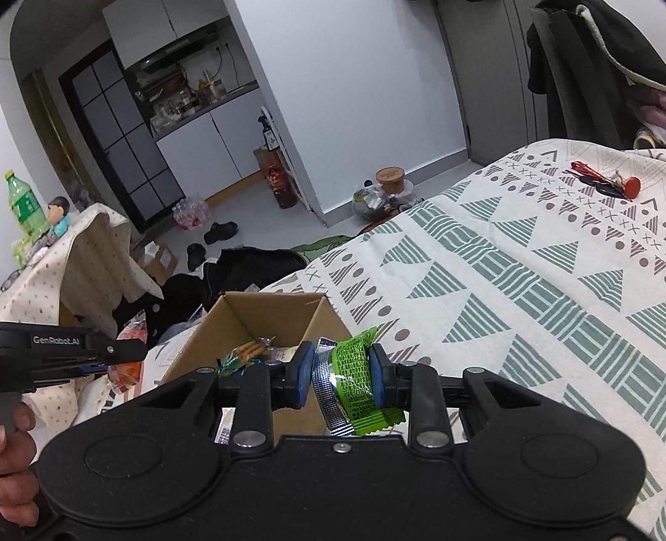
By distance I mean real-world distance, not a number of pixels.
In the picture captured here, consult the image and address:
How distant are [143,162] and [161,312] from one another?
2072mm

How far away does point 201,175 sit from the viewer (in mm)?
2322

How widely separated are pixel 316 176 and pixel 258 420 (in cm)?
143.2

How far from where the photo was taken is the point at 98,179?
2.311m

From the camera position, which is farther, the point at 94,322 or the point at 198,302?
the point at 198,302

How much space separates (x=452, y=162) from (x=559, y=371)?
1.601m

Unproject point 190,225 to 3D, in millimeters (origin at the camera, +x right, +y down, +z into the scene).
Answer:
(-1087, -344, 2203)

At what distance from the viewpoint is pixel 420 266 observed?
0.434m

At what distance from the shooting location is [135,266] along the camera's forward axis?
84.0cm

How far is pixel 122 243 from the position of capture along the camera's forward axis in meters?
0.747

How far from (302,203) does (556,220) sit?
1.544 m

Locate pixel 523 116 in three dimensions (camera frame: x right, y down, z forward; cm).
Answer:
(84.7, -69.7, 108.0)

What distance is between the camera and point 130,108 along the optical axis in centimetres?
217.1

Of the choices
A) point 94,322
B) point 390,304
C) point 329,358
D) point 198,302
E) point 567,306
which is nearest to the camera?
point 329,358

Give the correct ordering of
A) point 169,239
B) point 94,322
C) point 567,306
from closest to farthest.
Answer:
1. point 567,306
2. point 94,322
3. point 169,239

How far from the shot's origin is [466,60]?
1.190 m

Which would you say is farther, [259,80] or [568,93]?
[259,80]

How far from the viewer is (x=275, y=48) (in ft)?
3.416

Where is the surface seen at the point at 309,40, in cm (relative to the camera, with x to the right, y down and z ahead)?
(-10.9, -97.6, 106.3)

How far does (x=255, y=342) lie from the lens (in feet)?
1.237

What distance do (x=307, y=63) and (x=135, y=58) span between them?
5.814 feet

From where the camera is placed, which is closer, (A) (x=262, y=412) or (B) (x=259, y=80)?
(A) (x=262, y=412)

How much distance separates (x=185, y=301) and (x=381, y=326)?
115.3 cm
